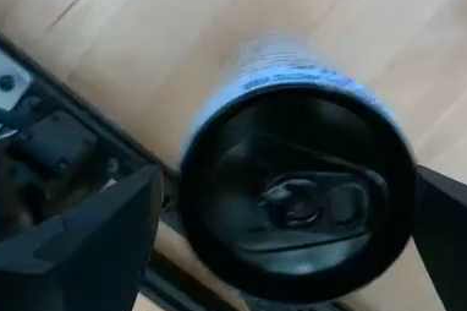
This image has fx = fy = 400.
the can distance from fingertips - 1.3 centimetres
